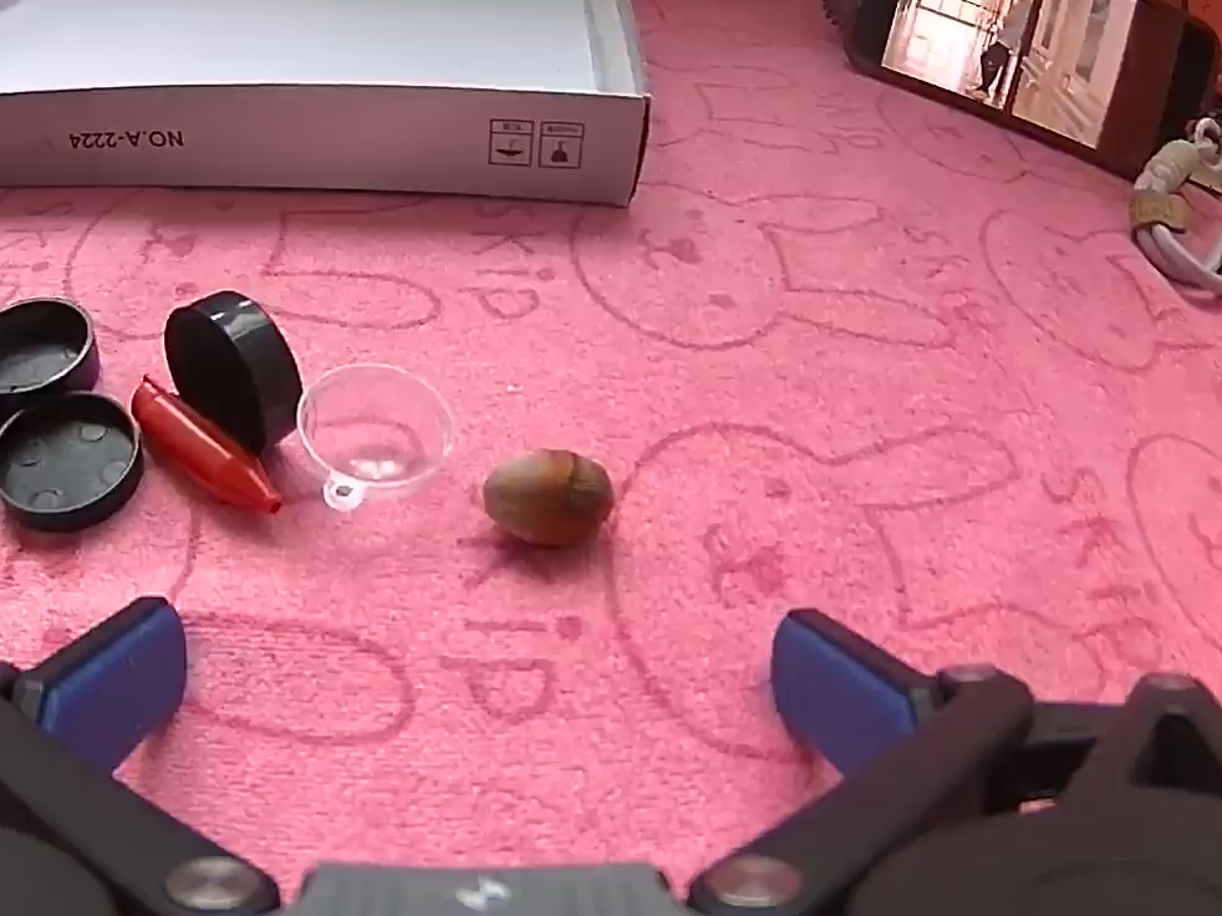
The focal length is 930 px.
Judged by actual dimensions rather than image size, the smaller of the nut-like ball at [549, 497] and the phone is the nut-like ball.
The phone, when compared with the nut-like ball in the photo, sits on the right.
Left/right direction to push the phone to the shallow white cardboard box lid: left.
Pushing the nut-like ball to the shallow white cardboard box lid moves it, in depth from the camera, farther
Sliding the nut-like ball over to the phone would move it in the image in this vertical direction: up.
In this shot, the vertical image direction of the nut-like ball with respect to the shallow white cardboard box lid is down.
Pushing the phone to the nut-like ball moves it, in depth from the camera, closer
